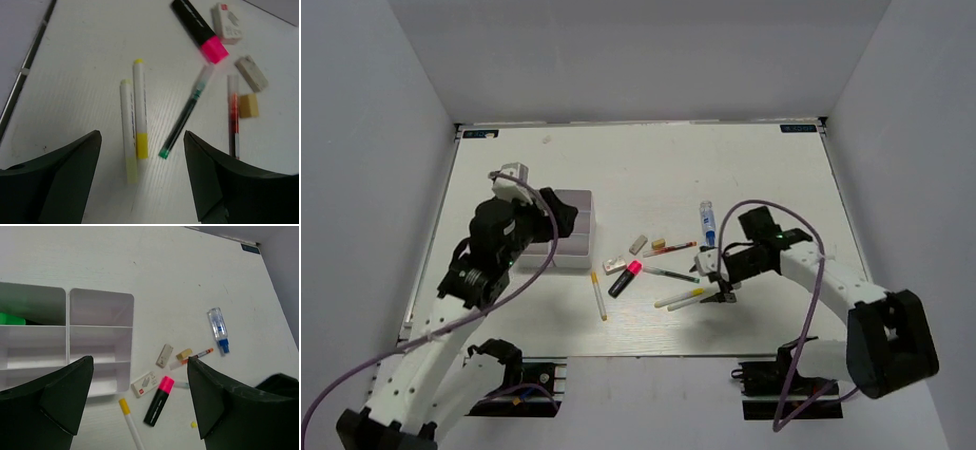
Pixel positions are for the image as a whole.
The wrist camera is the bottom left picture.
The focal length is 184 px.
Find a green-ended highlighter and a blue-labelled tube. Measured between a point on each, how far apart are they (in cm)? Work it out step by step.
Green-ended highlighter: pixel (11, 318), depth ~ 26.6 cm
Blue-labelled tube: pixel (217, 326), depth ~ 49.6 cm
Gap in the image plane ~ 39.1 cm
Depth gap = 49.6 - 26.6 = 23.0 cm
Total distance = sqrt(gap in the image plane**2 + depth gap**2) = sqrt(39.1**2 + 23.0**2) = 45.4 cm
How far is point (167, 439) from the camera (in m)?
0.38
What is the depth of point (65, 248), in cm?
40.9
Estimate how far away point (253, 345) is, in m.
0.57
